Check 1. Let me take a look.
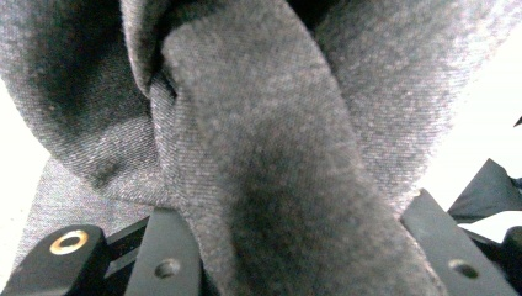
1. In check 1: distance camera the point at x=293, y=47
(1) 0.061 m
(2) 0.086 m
(1)
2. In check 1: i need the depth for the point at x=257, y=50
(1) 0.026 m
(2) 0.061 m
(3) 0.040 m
(2)
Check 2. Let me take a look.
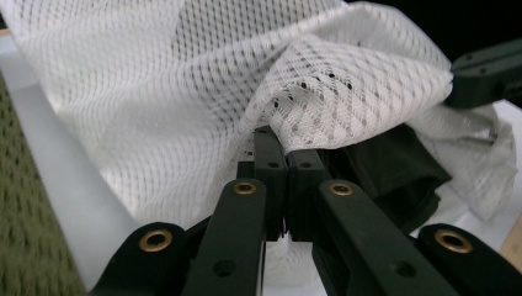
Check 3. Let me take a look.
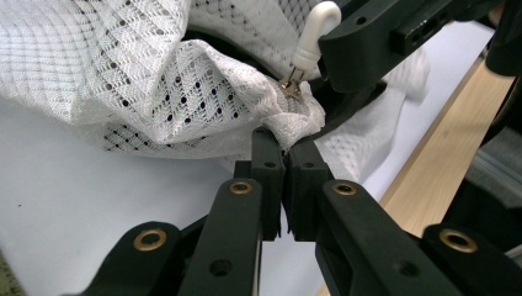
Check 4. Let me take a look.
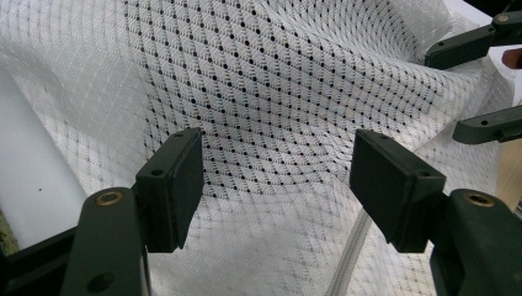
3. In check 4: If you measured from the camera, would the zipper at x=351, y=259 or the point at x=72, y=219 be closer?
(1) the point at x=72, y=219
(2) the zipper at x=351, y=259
(1)
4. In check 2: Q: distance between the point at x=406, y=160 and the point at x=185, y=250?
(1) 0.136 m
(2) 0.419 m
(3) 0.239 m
(3)
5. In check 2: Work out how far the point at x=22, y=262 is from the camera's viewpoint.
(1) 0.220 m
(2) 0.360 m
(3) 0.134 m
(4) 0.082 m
(3)
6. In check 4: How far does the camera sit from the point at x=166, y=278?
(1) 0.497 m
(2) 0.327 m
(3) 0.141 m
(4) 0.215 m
(3)
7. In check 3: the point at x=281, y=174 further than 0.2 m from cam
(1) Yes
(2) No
(2)
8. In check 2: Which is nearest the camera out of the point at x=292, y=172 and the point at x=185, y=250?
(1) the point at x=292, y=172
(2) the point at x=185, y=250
(2)
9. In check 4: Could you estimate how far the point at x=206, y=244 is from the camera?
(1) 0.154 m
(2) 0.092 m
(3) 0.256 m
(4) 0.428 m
(1)
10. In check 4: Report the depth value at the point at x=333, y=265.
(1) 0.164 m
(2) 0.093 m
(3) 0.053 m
(1)
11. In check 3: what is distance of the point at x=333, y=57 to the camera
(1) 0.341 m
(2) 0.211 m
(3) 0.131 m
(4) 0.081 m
(4)
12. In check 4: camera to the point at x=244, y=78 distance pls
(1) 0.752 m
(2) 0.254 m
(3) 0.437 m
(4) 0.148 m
(4)
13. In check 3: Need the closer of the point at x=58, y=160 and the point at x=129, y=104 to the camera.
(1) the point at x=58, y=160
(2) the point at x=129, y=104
(2)
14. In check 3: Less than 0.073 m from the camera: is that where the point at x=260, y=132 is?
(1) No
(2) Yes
(1)
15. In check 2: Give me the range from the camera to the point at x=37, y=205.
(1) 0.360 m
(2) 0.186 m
(2)
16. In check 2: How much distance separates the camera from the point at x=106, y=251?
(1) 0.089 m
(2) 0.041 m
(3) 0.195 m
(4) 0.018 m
(3)
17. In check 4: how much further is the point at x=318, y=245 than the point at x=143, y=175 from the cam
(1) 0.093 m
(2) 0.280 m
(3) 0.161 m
(1)
